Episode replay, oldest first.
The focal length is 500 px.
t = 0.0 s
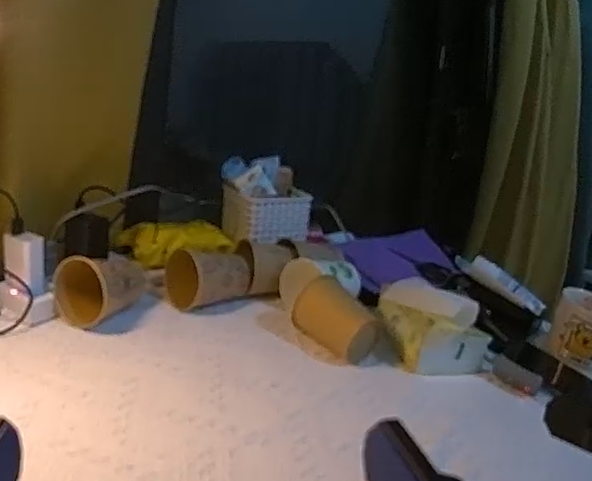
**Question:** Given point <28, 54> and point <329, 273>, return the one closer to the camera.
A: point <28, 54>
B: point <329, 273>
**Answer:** A: point <28, 54>

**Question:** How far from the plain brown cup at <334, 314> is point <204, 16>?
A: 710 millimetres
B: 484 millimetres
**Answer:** B: 484 millimetres

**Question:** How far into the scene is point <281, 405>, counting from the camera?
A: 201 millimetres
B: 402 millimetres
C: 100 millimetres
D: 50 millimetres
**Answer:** B: 402 millimetres

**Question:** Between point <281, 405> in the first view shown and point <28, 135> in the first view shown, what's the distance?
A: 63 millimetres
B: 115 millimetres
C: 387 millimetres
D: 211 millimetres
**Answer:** C: 387 millimetres

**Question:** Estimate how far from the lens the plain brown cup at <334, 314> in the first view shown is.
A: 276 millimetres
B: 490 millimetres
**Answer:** B: 490 millimetres

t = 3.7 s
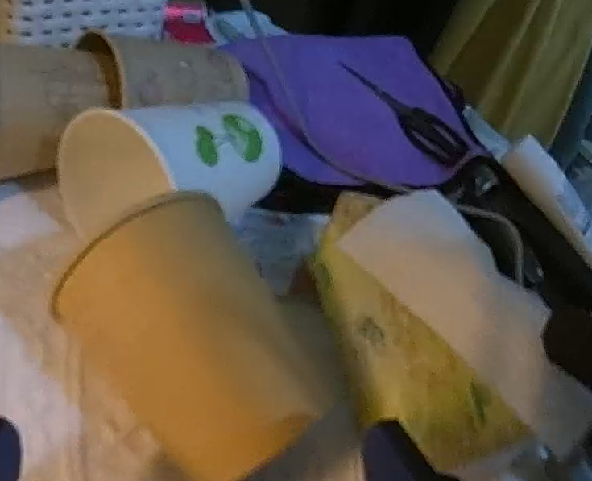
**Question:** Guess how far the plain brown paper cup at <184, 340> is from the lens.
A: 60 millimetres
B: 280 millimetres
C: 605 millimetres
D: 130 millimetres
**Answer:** D: 130 millimetres

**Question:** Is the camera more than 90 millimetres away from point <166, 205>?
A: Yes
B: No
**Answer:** A: Yes

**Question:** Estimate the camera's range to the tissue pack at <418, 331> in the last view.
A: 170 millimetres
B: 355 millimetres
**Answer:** A: 170 millimetres

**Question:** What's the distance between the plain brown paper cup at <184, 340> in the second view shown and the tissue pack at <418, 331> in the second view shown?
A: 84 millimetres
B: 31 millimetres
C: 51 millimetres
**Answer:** A: 84 millimetres

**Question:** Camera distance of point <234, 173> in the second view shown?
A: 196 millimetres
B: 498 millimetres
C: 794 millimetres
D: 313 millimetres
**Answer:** A: 196 millimetres

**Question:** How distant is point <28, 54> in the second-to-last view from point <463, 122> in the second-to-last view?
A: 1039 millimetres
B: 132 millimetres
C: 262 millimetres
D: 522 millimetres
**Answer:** A: 1039 millimetres

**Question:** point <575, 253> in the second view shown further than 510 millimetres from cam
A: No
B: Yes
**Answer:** A: No

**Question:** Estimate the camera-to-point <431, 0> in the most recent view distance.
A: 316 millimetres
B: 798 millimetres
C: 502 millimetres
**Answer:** B: 798 millimetres

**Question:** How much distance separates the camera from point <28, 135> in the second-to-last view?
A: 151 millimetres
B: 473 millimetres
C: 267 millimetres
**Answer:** B: 473 millimetres

